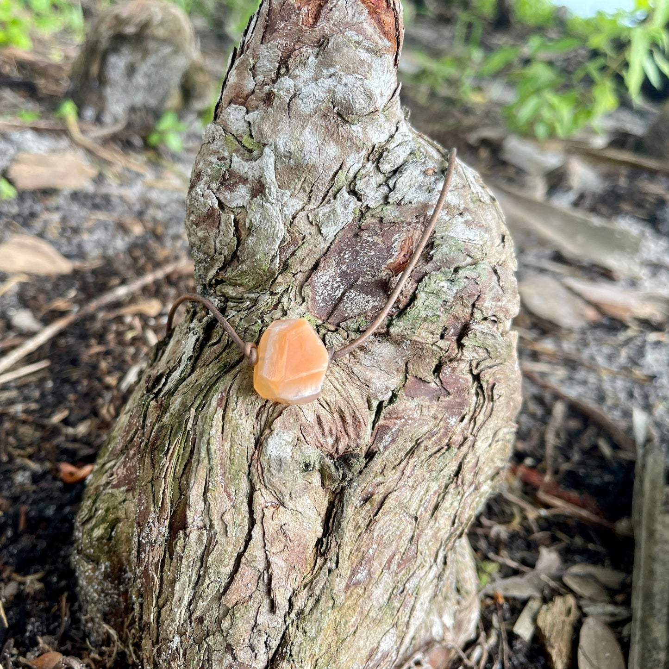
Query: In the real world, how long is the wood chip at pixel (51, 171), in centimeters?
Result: 5.1cm
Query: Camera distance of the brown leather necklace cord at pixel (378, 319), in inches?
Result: 9.1in
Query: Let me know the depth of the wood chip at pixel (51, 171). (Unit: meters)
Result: 0.430m
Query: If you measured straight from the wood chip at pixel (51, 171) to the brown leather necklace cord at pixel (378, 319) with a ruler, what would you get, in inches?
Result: 10.9in
